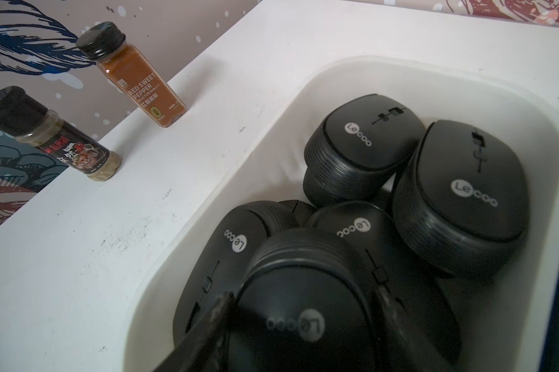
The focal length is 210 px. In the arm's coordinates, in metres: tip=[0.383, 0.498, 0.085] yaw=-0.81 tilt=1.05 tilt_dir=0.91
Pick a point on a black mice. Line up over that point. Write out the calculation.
Black mice: at (461, 188)
Where the gripper would land: (304, 300)
Offset right in the picture ≈ 0.080 m
Offset up in the picture ≈ 0.046 m
Picture right, in the arm's axes = (cos(yaw), sin(yaw)) = (cos(-0.81), sin(-0.81)) = (0.689, -0.724)
Picture up, in the arm's axes = (-sin(yaw), cos(yaw)) = (0.724, 0.689)
Move = offset right * picture right + offset up * picture up = 0.080 * (0.689, -0.724) + 0.046 * (0.724, 0.689) = (0.088, -0.026) m
Target = tip + move = (0.383, 0.498) + (0.088, -0.026) = (0.471, 0.472) m
Distance to move = sqrt(0.088^2 + (-0.026)^2) = 0.092 m
Already lined up (within 0.02 m)? 0.092 >= 0.02, so no
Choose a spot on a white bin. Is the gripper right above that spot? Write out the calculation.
White bin: at (501, 309)
Where the gripper would land: (304, 300)
Offset right in the picture ≈ 0.083 m
Offset up in the picture ≈ -0.003 m
Picture right, in the arm's axes = (cos(yaw), sin(yaw)) = (cos(-0.81), sin(-0.81)) = (0.689, -0.724)
Picture up, in the arm's axes = (-sin(yaw), cos(yaw)) = (0.724, 0.689)
Move = offset right * picture right + offset up * picture up = 0.083 * (0.689, -0.724) + (-0.003) * (0.724, 0.689) = (0.055, -0.062) m
Target = tip + move = (0.383, 0.498) + (0.055, -0.062) = (0.438, 0.436) m
Distance to move = sqrt(0.055^2 + (-0.062)^2) = 0.083 m
Lined up (within 0.02 m)? 0.083 >= 0.02, so no
